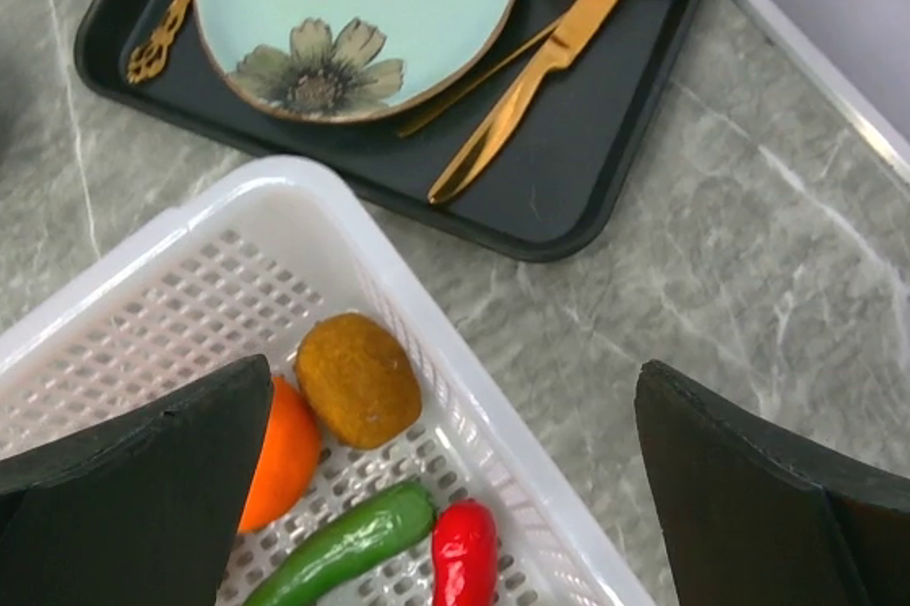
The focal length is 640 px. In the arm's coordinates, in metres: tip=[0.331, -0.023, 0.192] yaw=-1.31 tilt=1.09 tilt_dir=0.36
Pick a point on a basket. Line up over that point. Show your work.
Basket: pixel (233, 273)
Where the gripper would land: (500, 393)
Error right in the image: about -0.126 m
Error up in the image: about 0.056 m
Image right, in the arm's axes = (cos(yaw), sin(yaw)) = (cos(-1.31), sin(-1.31)) = (0.258, -0.966)
Image up, in the arm's axes = (-sin(yaw), cos(yaw)) = (0.966, 0.258)
Move = error right * image right + error up * image up = -0.126 * (0.258, -0.966) + 0.056 * (0.966, 0.258) = (0.022, 0.136) m
New position = tip + move = (0.331, -0.023) + (0.022, 0.136) = (0.353, 0.113) m
Distance to move = sqrt(0.022^2 + 0.136^2) = 0.138 m
Lined up already (within 0.02 m)? 0.138 >= 0.02, so no
